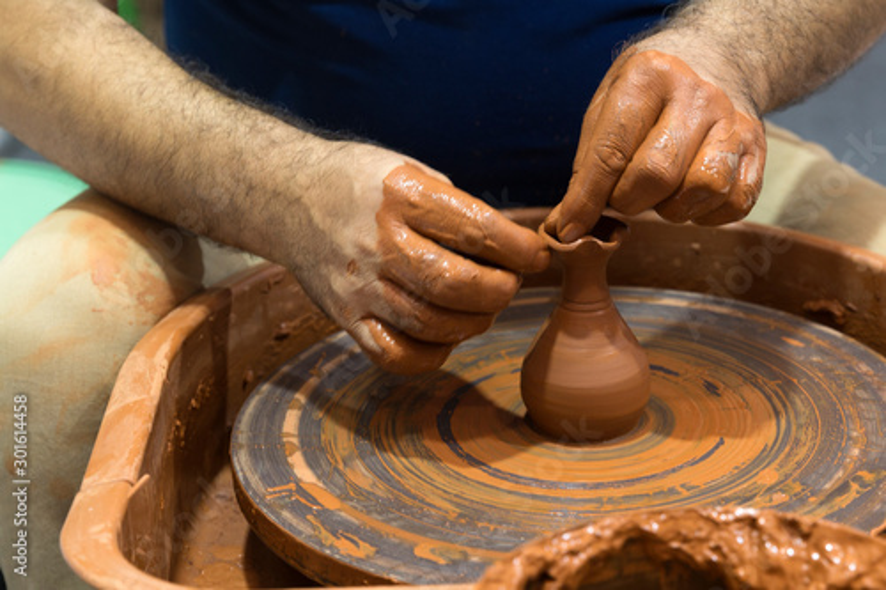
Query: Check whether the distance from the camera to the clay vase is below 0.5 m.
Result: Nope
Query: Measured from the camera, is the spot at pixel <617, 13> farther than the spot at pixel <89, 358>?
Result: Yep
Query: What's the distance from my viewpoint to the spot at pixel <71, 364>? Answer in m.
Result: Approx. 0.695 m
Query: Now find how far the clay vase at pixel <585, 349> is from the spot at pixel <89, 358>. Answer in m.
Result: Approx. 0.245 m
